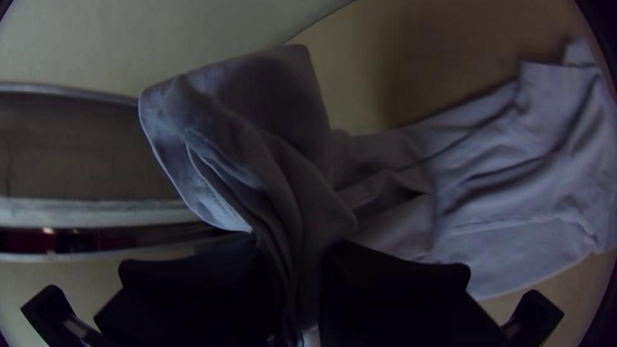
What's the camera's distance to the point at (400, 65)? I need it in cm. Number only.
23.2
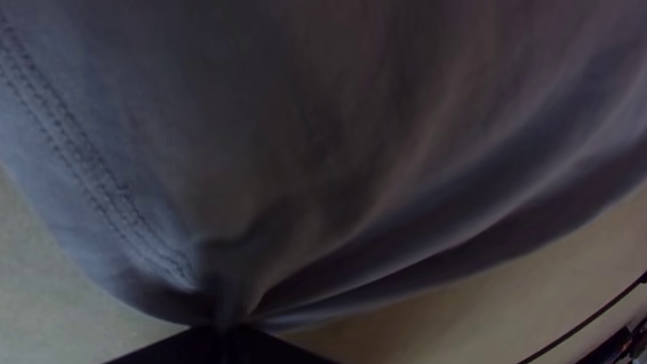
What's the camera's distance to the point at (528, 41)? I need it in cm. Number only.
8.3
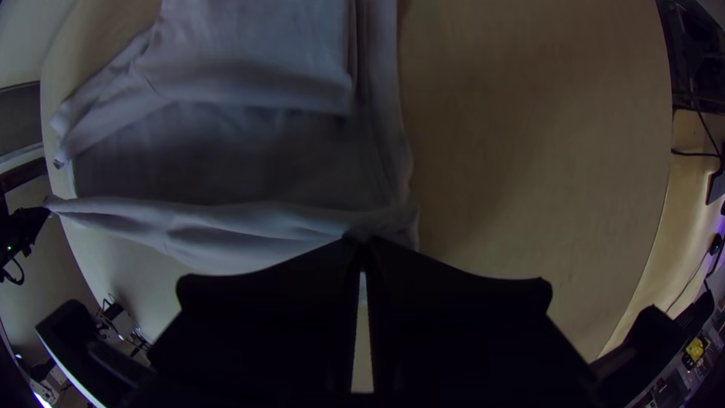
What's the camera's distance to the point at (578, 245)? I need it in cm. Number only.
18.4
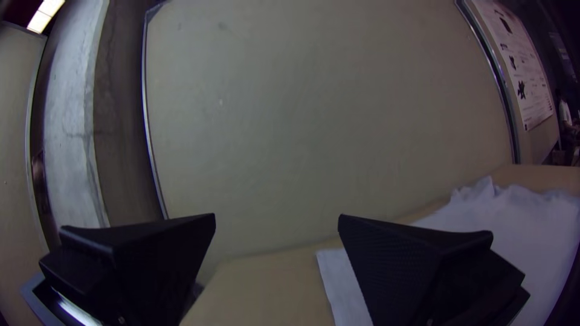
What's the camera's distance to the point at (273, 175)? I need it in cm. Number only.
58.5
